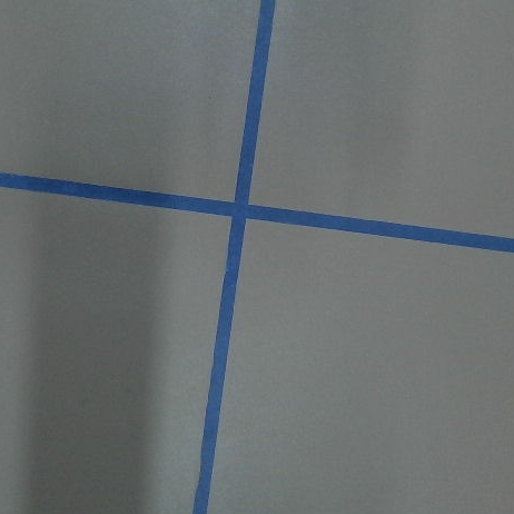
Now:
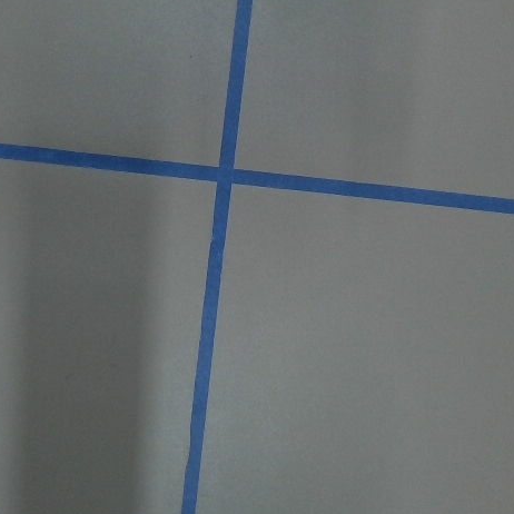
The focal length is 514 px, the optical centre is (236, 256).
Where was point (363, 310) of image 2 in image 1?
[368, 341]
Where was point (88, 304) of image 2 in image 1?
[105, 330]
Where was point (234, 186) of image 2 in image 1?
[248, 221]
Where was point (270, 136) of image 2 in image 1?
[283, 174]
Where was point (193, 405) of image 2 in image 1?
[204, 429]
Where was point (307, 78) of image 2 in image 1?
[319, 120]
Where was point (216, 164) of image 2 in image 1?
[231, 199]
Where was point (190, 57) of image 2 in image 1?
[209, 98]
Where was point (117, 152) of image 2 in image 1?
[137, 186]
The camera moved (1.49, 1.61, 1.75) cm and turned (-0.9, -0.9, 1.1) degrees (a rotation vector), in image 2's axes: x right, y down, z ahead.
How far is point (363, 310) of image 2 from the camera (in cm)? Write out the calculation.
In image 1: (368, 341)
Lens distortion: small
With the camera's turn undone = (368, 341) rotated by (0.9, 0.9, -1.1) degrees = (378, 330)
Parallax in y = 330 - 310 = 20 px
Pixels from centre = 330 - 256 = 74 px
Depth = (focal length * move down - pixels from centre * move ahead) / parallax = (514 * 1.61 - 74 * 1.75) / 20 = (827.54 - 129.5) / 20 = 698.04 / 20 = 34.9 cm
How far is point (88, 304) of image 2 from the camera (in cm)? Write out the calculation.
In image 1: (105, 330)
Lens distortion: small
With the camera's turn undone = (105, 330) rotated by (0.9, 0.9, -1.1) degrees = (115, 324)
Parallax in x = 115 - 88 = 27 px
Pixels from centre = 115 - 236 = -121 px
Depth = (focal length * move right - pixels from centre * move ahead) / parallax = (514 * 1.49 - (-121) * 1.75) / 27 = (765.86 - (-211.75)) / 27 = 977.61 / 27 = 36.2 cm
